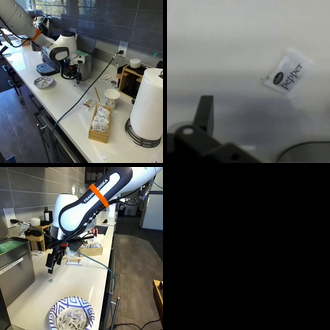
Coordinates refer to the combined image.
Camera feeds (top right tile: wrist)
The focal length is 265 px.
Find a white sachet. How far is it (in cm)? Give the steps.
Location: (290, 72)
Edges: (275, 90), (301, 54)
Size in pixels = sqrt((301 - 275)^2 + (90 - 54)^2) = 44 px
Physical size: about 3.9 cm
Depth = focal length * physical size / size in pixels = 265 * 3.9 / 44 = 23.5 cm
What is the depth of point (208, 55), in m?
0.210
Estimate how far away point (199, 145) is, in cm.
10.4
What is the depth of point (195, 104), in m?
0.233
